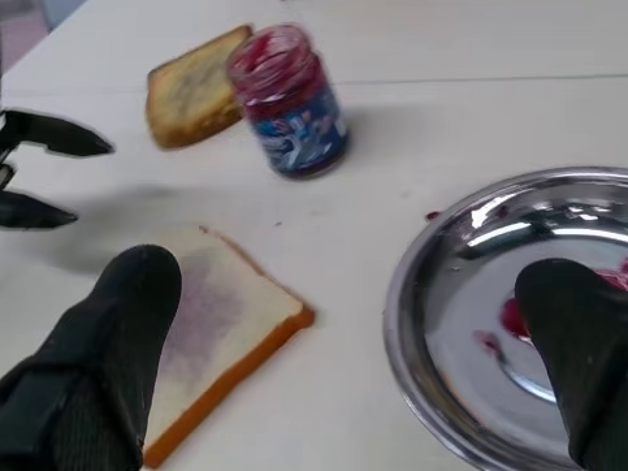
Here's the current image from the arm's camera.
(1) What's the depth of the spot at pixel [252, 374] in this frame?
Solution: approx. 10 inches
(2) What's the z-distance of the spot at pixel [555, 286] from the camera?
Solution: approx. 4 inches
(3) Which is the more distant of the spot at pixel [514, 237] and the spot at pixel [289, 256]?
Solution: the spot at pixel [289, 256]
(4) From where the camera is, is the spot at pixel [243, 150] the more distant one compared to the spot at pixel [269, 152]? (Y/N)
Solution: Y
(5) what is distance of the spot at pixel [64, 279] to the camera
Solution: approx. 14 inches
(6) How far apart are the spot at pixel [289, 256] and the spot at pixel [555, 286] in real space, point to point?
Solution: approx. 8 inches
